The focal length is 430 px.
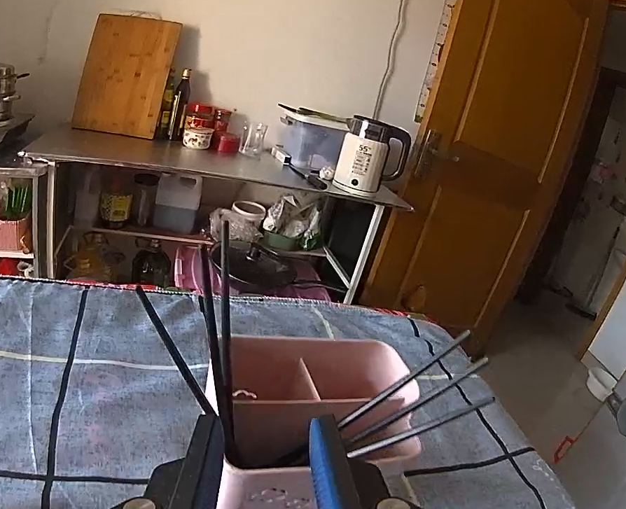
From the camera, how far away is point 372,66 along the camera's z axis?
1.64 m

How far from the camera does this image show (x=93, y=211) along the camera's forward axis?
4.588ft

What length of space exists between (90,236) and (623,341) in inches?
120.77

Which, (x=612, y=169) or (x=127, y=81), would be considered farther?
(x=612, y=169)

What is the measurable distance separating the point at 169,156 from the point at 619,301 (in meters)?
2.79

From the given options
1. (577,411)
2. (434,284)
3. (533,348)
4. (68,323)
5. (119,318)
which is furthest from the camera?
(533,348)

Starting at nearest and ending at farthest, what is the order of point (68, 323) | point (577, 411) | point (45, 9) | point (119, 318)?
1. point (68, 323)
2. point (119, 318)
3. point (45, 9)
4. point (577, 411)

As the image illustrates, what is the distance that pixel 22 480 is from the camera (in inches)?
9.94

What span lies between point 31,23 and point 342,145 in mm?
1239

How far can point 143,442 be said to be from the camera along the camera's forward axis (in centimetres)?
33.5

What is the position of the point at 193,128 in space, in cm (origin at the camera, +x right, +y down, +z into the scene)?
(-40.7, -45.2, 143.2)

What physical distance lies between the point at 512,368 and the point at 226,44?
2123 millimetres

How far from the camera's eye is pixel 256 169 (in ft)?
4.40

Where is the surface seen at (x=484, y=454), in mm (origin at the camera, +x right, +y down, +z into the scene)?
(211, 229, 446)

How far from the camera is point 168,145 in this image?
4.562 ft

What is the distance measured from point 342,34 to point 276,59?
0.28 metres

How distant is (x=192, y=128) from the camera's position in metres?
1.43

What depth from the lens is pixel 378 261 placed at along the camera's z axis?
5.304 feet

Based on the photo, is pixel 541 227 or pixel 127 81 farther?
pixel 541 227

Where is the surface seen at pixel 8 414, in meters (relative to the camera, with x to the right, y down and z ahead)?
(-0.280, 0.139, 0.303)

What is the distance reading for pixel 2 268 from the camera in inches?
48.68

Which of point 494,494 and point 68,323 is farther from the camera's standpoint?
point 68,323

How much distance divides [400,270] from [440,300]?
0.28 meters
